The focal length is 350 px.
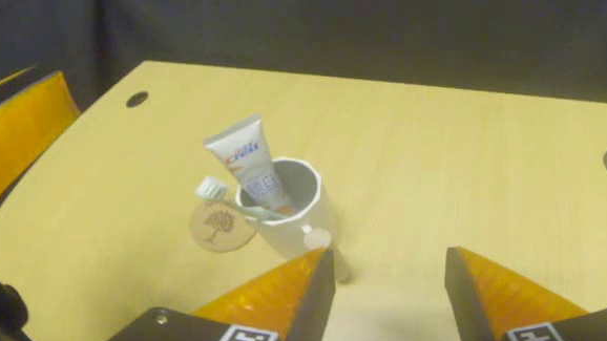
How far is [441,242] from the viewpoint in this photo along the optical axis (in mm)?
301

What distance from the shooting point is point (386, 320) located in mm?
262

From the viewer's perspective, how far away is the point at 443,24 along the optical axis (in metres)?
0.441

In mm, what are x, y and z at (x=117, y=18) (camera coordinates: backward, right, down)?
(-839, -624, -473)

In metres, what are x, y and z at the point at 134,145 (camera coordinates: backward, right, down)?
(-0.530, -0.294, -0.031)

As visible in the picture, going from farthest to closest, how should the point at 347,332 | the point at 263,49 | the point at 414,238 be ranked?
the point at 263,49
the point at 414,238
the point at 347,332

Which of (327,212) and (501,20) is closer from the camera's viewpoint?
(327,212)

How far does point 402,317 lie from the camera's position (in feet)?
0.854

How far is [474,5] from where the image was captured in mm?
393

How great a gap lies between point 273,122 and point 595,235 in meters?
0.453

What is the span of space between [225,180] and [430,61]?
0.390 metres

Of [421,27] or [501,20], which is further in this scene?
[421,27]

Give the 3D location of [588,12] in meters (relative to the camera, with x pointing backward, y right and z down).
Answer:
(-0.301, 0.408, -0.246)

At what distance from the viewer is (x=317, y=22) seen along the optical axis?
1.821 ft

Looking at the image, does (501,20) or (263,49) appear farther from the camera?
(263,49)

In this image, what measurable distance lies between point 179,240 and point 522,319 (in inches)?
14.16

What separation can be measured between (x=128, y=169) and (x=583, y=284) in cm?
59.9

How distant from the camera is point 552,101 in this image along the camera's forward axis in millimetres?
392

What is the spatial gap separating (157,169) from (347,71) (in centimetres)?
39.2

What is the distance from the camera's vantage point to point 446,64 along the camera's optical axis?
491 millimetres

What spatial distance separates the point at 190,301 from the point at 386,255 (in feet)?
0.683

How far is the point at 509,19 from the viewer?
14.97 inches

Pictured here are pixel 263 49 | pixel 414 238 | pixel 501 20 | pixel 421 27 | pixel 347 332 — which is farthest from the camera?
pixel 263 49
